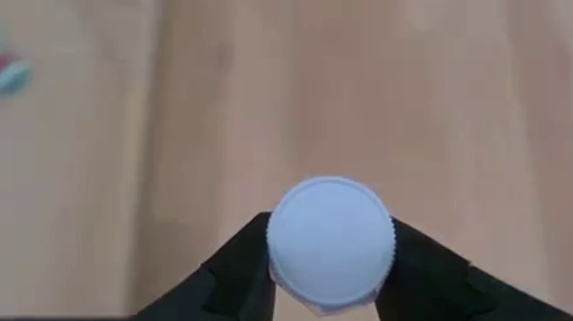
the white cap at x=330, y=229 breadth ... 3 cm
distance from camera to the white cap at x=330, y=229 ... 8 cm
